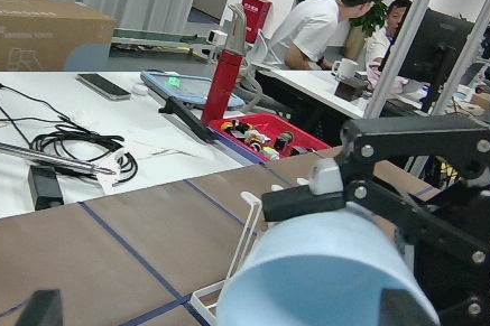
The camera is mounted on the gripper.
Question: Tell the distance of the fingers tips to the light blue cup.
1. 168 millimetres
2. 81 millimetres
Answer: 2

